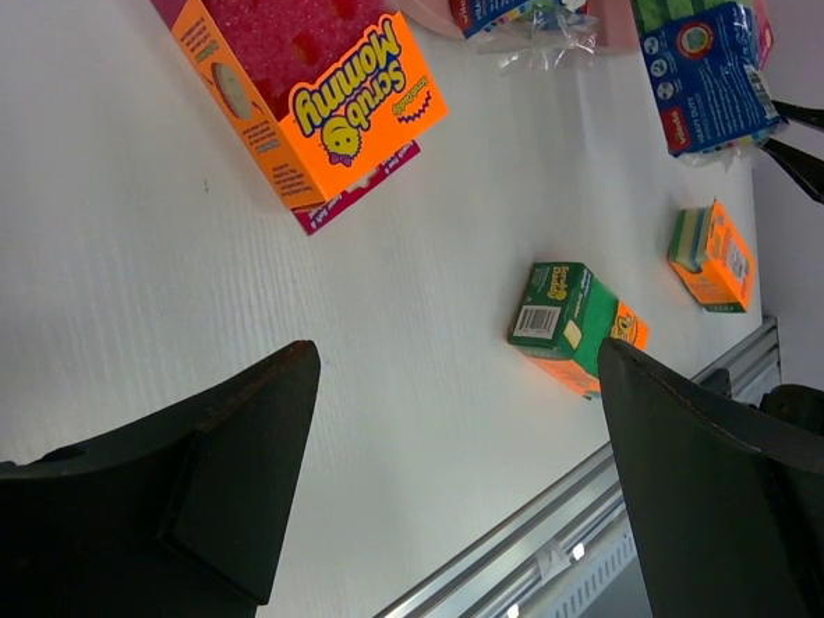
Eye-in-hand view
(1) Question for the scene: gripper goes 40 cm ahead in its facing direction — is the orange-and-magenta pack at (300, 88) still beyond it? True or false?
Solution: False.
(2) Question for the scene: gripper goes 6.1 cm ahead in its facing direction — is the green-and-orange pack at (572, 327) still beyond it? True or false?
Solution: True.
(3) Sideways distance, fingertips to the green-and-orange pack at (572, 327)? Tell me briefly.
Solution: From here, 8.4 cm right.
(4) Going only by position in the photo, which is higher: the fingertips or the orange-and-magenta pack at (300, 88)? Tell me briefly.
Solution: In the photo, the orange-and-magenta pack at (300, 88) appears higher than the fingertips.
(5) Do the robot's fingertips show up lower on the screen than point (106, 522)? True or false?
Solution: False.
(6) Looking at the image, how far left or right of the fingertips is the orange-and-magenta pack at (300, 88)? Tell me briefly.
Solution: I'd say 7.5 cm left.
